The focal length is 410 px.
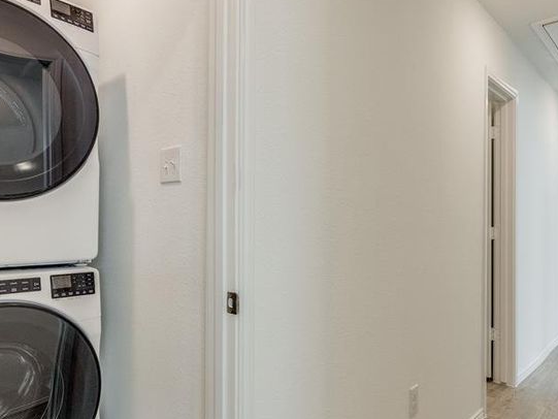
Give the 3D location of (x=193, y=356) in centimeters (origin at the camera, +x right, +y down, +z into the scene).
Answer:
(-26, 44, 121)

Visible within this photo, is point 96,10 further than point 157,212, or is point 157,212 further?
point 96,10

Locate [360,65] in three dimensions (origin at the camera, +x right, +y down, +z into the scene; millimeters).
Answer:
(283, -509, 1495)

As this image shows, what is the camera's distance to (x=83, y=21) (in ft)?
4.62

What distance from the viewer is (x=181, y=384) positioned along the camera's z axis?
4.10ft

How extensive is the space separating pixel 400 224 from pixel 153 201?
982 millimetres

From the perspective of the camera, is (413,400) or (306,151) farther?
(413,400)

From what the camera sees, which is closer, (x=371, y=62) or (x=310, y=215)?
(x=310, y=215)

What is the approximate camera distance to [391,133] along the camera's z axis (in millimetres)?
1664

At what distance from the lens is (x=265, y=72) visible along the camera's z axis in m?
1.15

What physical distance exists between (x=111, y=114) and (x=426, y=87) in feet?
4.47

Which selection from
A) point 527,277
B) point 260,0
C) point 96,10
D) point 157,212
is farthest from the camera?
point 527,277

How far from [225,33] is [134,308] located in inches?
37.8

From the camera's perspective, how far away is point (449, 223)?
2.07m

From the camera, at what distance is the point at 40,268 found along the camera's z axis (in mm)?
1312

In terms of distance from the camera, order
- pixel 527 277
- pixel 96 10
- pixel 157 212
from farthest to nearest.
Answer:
pixel 527 277
pixel 96 10
pixel 157 212

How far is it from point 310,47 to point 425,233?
1005mm

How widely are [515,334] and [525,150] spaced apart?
4.36ft

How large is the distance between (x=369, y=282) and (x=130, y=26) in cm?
129

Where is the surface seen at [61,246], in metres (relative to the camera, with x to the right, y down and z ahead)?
(-0.72, 0.12, 1.31)

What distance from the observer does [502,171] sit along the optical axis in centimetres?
292

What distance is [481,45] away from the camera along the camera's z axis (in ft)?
8.07

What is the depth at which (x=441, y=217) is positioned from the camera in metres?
2.01
